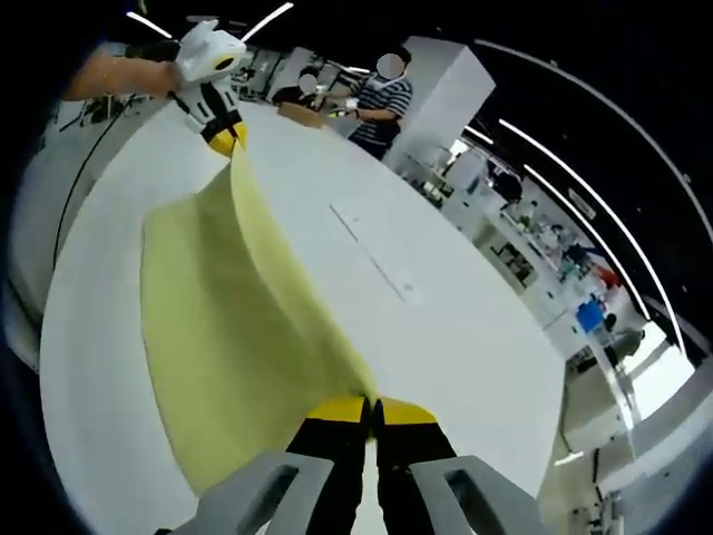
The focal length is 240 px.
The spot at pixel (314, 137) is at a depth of 956 millimeters.
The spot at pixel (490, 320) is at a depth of 513 millimeters.
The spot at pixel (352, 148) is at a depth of 1097 millimeters.
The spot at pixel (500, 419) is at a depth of 303 millimeters.
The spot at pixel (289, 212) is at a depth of 419 millimeters.
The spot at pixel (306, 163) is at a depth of 648 millimeters.
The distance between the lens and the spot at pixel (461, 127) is 2680 millimeters.
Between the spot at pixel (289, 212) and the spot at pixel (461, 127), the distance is 3484 millimeters.
